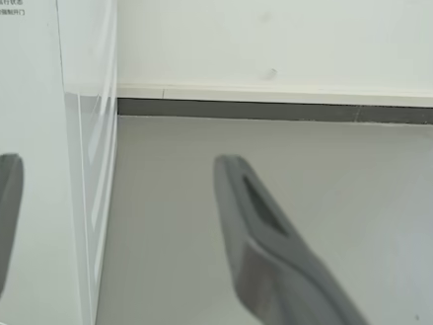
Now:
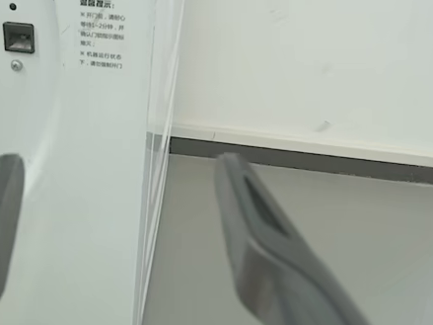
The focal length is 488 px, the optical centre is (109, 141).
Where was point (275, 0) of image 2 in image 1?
out of view
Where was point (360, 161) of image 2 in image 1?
[307, 106]
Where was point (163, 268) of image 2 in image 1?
[118, 230]
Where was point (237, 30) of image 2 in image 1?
out of view
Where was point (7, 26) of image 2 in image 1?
out of view
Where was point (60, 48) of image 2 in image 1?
out of view
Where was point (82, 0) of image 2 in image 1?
out of view
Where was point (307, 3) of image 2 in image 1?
out of view
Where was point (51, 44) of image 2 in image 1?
out of view
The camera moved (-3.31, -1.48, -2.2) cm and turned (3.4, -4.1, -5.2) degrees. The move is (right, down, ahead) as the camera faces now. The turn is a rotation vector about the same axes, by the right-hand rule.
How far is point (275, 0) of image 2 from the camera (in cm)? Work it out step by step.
Same point in image 1: out of view, so can't triangulate
Depth by eye ≈ 86.9 cm
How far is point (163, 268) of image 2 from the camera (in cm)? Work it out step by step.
Same point in image 1: (118, 230)
Lens distortion: small
Corrected for the turn = (118, 230) rotated by (-3.4, 4.1, 5.2) degrees = (144, 263)
Shift in x = 144 − 163 = -19 px
Pixels from centre = 144 − 109 = 35 px
Depth = (focal length × move right − pixels from centre × move ahead) ÷ shift = (488 × (-3.31) − 35 × (-2.2)) ÷ (-19) = (-1615.28 − (-77)) ÷ (-19) = -1538.28 ÷ (-19) = 81.0 cm
